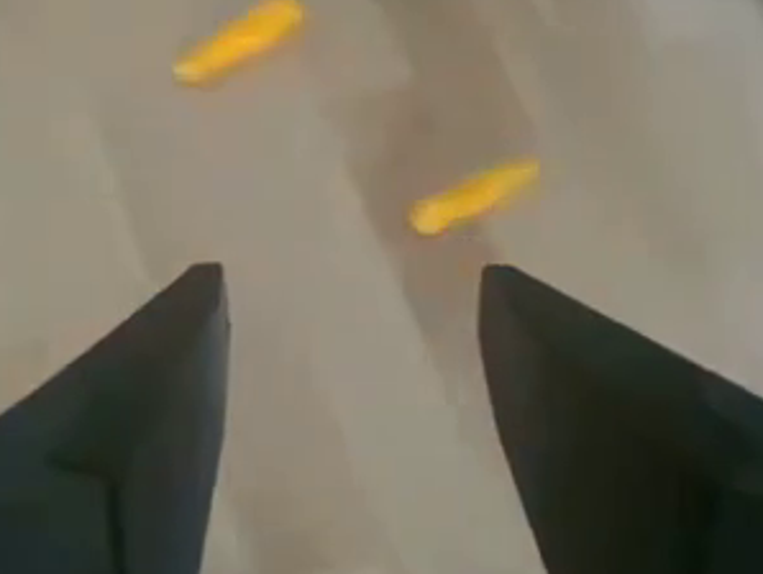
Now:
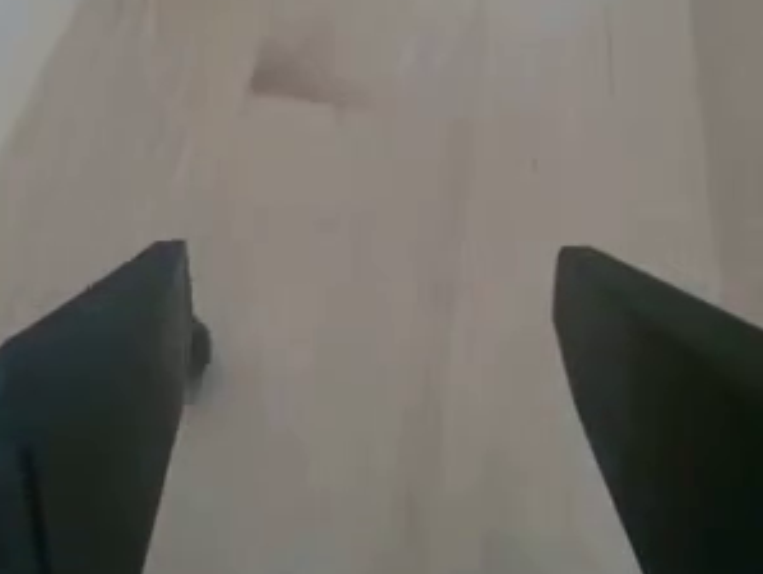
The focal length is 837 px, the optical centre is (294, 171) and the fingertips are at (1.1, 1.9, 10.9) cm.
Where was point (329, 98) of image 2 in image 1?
out of view
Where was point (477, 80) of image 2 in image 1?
[38, 305]
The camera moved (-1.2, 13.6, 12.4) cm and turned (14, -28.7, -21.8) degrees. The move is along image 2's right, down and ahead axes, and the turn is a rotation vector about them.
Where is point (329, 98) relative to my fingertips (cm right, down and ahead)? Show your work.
In image 1: out of view, so can't triangulate
Estimated depth ~ 18.4 cm
Right of the camera = (x - centre x) * depth / focal length = (329 - 294) * 18.4 / 837 = 0.8 cm
Down from the camera = (y - centre y) * depth / focal length = (98 - 171) * 18.4 / 837 = -1.6 cm
Offset = (right, down, depth) - fingertips = (0.8, -1.6, 18.4) - (1.1, 1.9, 10.9) = (-0.3, -3.5, 7.5) cm
If I closed now, would that point be between the fingertips? no
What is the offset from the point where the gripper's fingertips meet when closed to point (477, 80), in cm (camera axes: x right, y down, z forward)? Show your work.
In image 1: (38, 305)
Lens distortion: small
With the camera's turn undone = (38, 305) rotated by (-14, 28.7, 21.8) degrees = (384, 488)
Shift in y = 488 - 80 = 408 px
Pixels from centre = 488 - 171 = 317 px
Depth = (focal length * move down - pixels from centre * move ahead) / shift = (837 * 13.6 - 317 * 12.4) / 408 = (11383.2 - 3930.8) / 408 = 7452.4 / 408 = 18.3 cm
Right of the camera = (x - centre x) * depth / focal length = (477 - 294) * 18.3 / 837 = 4.0 cm
Down from the camera = (y - centre y) * depth / focal length = (80 - 171) * 18.3 / 837 = -2.0 cm
Offset = (right, down, depth) - fingertips = (4.0, -2.0, 18.3) - (1.1, 1.9, 10.9) = (2.9, -3.9, 7.4) cm
If I closed now, would that point be between the fingertips? no
